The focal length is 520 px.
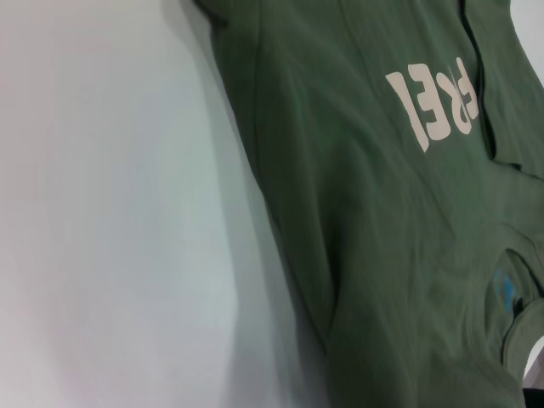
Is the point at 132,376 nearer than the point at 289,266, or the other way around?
the point at 132,376

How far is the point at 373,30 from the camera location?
297 mm

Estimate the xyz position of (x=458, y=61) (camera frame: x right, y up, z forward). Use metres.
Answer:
(0.142, 0.108, 0.385)

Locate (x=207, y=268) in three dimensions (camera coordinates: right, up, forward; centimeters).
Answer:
(-2.1, -2.1, 18.3)

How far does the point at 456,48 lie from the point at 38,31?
1.041 ft

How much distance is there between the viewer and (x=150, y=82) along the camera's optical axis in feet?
0.602

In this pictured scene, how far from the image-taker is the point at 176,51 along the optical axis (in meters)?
0.196

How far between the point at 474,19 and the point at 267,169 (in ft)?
0.934

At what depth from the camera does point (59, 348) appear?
14.2 cm

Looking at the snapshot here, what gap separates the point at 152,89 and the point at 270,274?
3.27 inches

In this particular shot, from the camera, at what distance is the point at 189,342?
0.172 meters

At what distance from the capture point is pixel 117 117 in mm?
170

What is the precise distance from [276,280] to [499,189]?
26.7cm

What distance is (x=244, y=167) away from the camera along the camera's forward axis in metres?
0.208

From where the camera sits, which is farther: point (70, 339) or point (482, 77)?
point (482, 77)

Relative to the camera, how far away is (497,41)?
1.447 ft

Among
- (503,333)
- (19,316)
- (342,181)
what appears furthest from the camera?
(503,333)

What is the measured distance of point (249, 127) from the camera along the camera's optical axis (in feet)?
0.710

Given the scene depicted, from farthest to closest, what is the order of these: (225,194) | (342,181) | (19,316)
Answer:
(342,181), (225,194), (19,316)

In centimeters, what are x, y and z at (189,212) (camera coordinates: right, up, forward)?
(-2.7, -0.2, 18.2)

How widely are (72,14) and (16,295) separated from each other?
0.296 ft

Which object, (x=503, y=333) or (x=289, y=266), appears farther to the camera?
(x=503, y=333)

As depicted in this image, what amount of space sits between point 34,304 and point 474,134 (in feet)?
1.094
